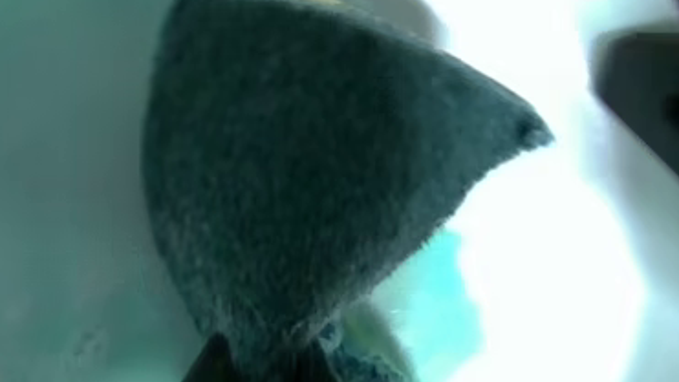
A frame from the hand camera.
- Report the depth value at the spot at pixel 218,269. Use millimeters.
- Along the camera's viewing axis, the spot at pixel 218,269 is 90 mm out.
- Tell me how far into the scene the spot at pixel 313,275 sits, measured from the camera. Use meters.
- The distance between the lens and the spot at pixel 313,275 is 0.090 m.
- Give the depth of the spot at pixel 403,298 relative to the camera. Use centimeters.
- The spot at pixel 403,298 has a depth from the camera of 13.4 cm.
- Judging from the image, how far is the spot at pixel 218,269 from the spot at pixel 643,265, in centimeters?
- Between the spot at pixel 218,269 and the spot at pixel 643,265, the distance is 10.6 cm.
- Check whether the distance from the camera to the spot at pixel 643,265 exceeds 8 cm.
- Yep.
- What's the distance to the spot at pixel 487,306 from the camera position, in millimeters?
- In this image, the depth of the spot at pixel 487,306 is roughly 141 mm.
